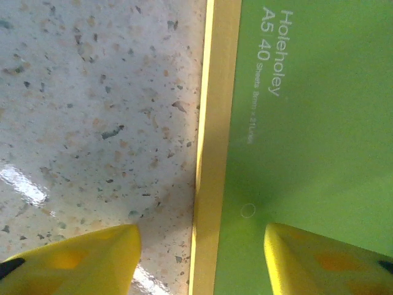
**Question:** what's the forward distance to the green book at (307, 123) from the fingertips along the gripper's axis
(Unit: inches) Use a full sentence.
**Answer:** In the gripper's forward direction, the gap from the tips to the green book at (307, 123) measures 0.8 inches.

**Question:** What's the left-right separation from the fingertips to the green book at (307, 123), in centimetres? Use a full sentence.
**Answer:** The lateral move that lines the hand up with the green book at (307, 123) is 4.2 centimetres right.

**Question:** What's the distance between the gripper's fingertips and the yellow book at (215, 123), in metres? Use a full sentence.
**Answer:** The Euclidean distance from the gripper fingertips to the yellow book at (215, 123) is 0.044 metres.

